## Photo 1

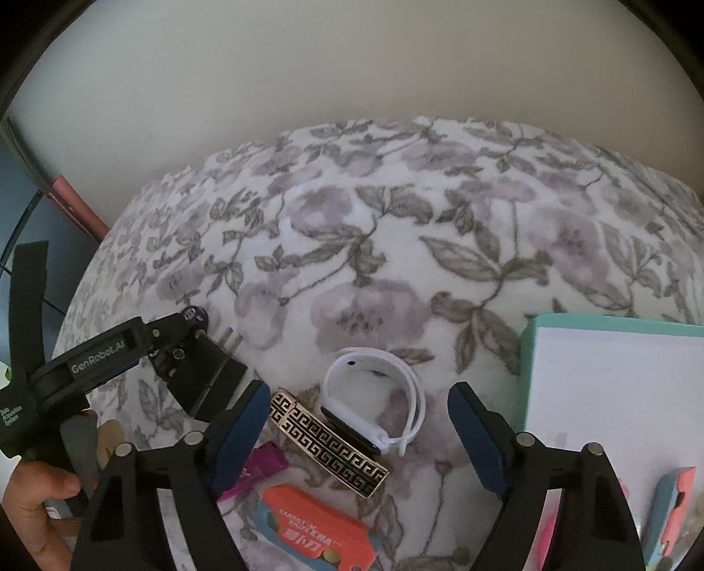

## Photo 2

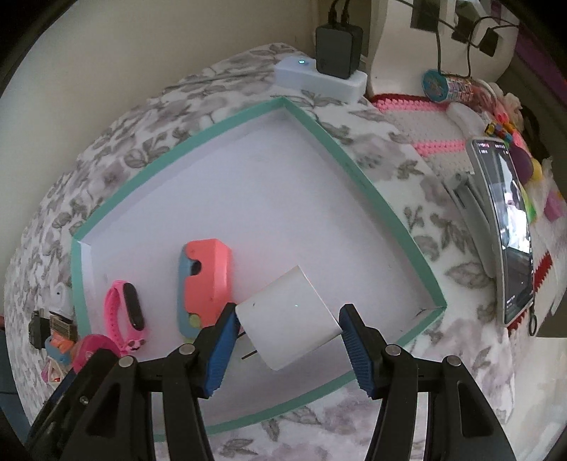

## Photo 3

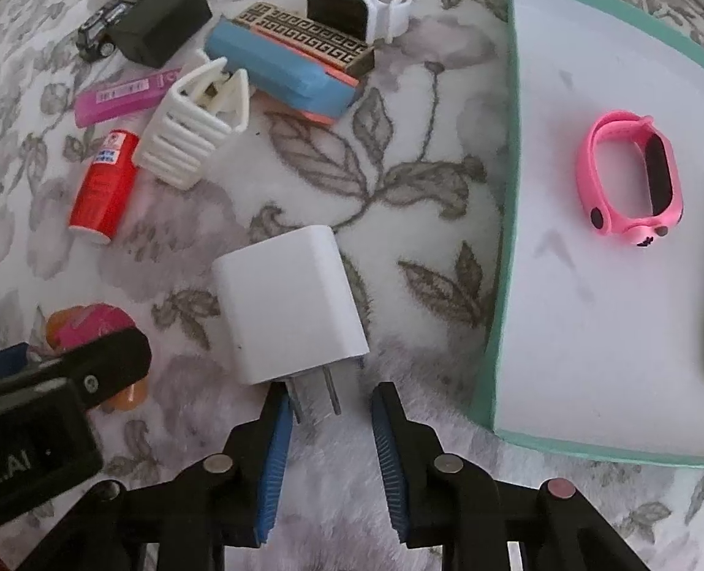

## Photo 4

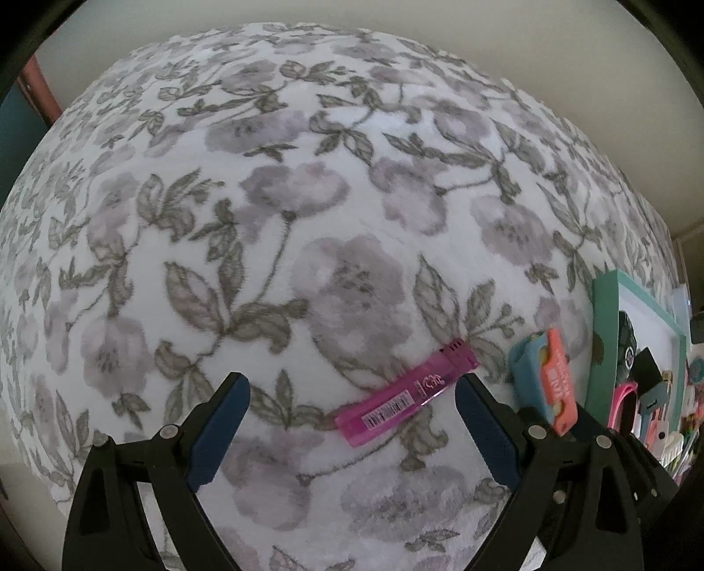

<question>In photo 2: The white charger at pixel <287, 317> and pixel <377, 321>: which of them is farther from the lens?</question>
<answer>Pixel <377, 321> is the farther one.</answer>
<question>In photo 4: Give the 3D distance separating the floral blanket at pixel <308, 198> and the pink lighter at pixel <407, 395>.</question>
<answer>The distance is about 12.6 centimeters.</answer>
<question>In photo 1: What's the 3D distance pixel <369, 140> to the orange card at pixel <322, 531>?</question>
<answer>It's about 35.4 centimeters.</answer>
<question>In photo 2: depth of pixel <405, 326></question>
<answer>Pixel <405, 326> sits about 13.4 centimeters away.</answer>
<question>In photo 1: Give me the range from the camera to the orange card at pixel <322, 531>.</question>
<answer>That's 10.0 centimeters.</answer>
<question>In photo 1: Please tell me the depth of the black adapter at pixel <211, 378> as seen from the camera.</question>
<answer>The black adapter at pixel <211, 378> sits about 15.2 centimeters away.</answer>
